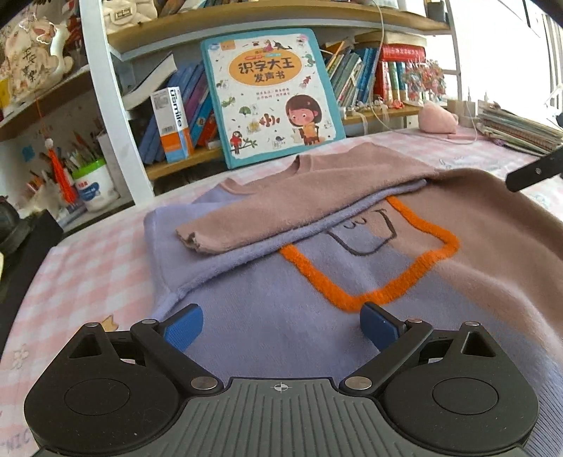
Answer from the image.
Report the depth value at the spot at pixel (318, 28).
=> Approx. 559 millimeters
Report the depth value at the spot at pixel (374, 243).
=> Approx. 209 millimeters
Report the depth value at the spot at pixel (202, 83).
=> Approx. 453 millimeters
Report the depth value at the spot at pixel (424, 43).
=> Approx. 565 millimeters
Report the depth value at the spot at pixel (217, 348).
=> Approx. 153 millimeters
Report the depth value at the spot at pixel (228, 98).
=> Approx. 433 millimeters
